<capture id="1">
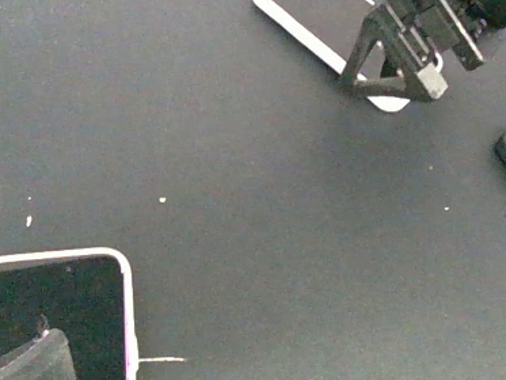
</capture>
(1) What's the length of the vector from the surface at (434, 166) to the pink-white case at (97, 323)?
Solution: 9.4 inches
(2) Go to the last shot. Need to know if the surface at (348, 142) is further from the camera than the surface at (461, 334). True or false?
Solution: true
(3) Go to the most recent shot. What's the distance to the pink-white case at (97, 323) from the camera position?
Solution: 10.8 inches
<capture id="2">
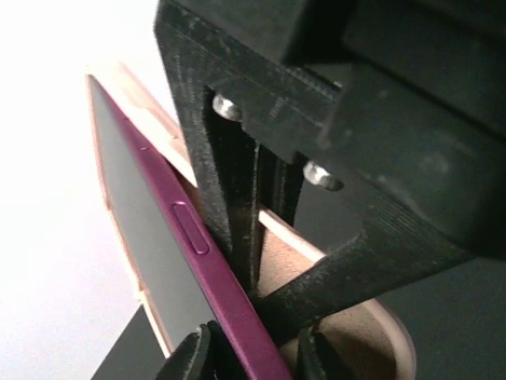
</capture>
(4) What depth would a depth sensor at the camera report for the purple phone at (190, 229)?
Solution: 4.1 inches
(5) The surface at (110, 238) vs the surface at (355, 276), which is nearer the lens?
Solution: the surface at (355, 276)
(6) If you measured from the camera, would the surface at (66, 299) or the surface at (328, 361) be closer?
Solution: the surface at (328, 361)
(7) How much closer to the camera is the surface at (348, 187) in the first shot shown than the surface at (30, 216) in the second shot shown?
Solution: 9.3 inches
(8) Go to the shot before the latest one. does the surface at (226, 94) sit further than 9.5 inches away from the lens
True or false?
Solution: true
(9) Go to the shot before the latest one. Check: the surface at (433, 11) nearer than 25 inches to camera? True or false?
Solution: true
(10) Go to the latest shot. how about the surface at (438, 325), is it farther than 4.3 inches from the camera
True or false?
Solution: true
